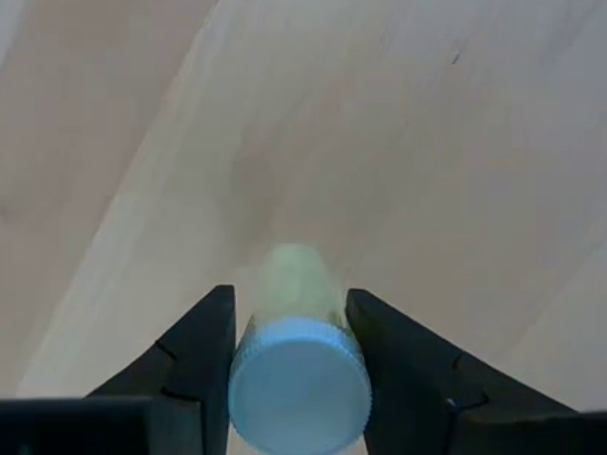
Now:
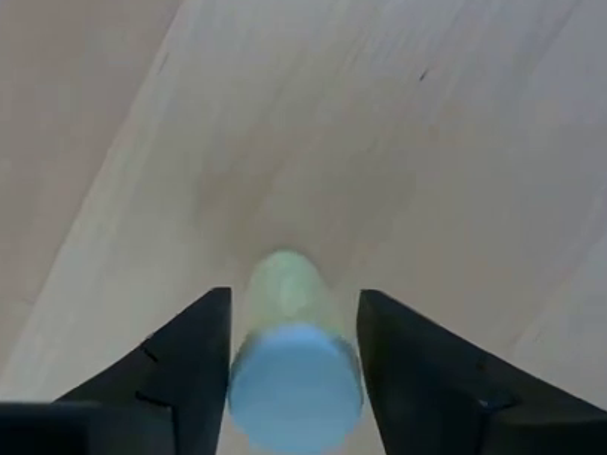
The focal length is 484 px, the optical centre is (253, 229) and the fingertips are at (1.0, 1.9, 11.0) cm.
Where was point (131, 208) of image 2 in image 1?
[163, 191]
